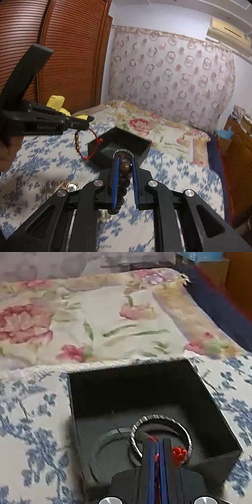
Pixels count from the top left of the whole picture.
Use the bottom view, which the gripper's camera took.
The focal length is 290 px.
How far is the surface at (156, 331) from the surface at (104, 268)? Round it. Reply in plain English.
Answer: About 4 feet apart.
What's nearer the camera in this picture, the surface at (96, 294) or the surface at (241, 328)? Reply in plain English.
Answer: Should be the surface at (241, 328).
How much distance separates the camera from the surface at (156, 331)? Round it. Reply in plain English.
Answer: 3 feet or so.
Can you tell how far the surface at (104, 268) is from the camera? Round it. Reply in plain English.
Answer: Estimated at 7 feet.
